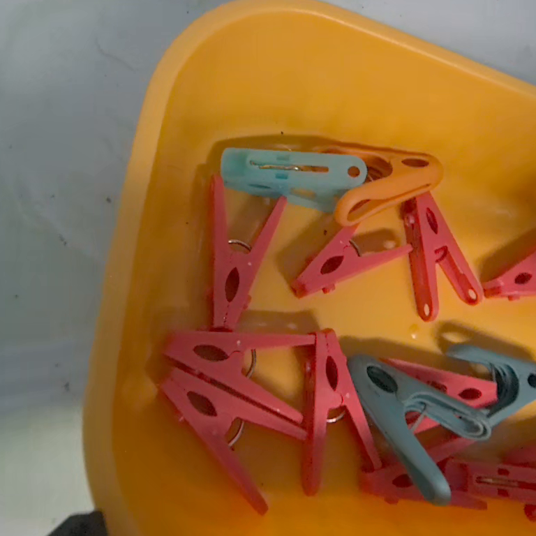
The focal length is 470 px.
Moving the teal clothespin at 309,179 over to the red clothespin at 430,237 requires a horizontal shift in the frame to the right.
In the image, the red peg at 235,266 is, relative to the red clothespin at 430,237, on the left.
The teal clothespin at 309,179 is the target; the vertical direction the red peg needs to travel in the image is up.
